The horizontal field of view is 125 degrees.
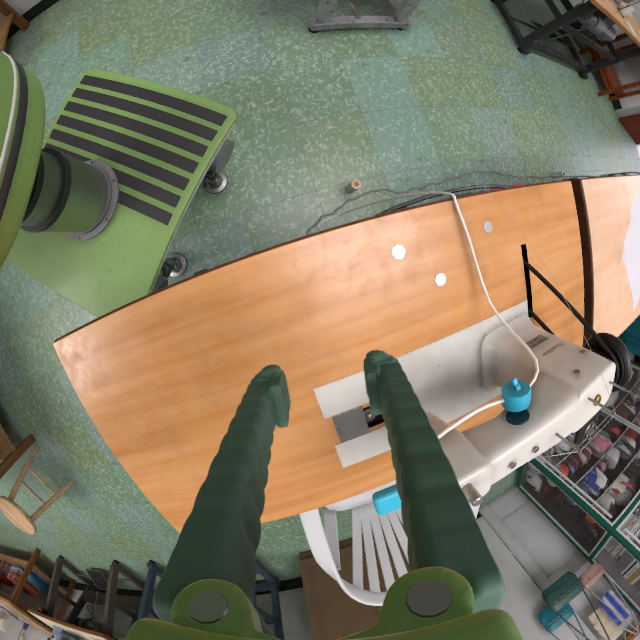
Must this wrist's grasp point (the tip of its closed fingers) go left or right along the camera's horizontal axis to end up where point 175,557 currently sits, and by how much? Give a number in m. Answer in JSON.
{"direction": "left", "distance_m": 0.044}

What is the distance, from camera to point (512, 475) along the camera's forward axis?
177.9 cm

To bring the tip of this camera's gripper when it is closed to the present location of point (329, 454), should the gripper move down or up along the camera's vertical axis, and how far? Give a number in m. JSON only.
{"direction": "down", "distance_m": 0.182}

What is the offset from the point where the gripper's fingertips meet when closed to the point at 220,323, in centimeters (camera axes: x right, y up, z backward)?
(-14.2, 4.6, -16.2)

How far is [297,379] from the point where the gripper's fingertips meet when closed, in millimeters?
208

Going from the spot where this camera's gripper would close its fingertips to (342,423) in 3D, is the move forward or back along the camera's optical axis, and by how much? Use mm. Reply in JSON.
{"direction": "forward", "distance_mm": 230}

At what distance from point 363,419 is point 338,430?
4.5 cm

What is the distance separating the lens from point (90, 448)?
1.159 m

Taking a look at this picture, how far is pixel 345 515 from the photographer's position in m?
1.524

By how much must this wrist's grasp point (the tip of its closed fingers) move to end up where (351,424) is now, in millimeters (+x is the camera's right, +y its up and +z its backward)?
(47, -121, -234)

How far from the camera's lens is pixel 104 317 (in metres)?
0.357

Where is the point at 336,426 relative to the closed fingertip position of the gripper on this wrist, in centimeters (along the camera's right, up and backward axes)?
(2.2, -12.2, -22.7)

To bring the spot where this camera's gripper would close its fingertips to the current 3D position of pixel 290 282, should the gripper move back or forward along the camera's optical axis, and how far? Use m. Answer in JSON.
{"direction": "forward", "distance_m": 0.166}

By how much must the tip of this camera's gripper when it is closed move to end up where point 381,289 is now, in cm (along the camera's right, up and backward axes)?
(8.4, 9.5, -19.0)

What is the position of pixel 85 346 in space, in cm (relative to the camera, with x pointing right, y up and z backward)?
(-37.0, -4.2, -35.9)

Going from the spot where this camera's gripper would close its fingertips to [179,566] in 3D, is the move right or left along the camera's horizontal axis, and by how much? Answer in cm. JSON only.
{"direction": "left", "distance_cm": 4.2}

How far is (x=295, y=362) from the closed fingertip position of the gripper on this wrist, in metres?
0.198

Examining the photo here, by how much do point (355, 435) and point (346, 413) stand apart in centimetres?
5.0

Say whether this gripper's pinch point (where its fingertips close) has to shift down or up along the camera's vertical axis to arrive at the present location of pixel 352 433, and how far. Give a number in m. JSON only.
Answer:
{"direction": "down", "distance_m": 0.140}

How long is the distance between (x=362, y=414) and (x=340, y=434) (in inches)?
1.96
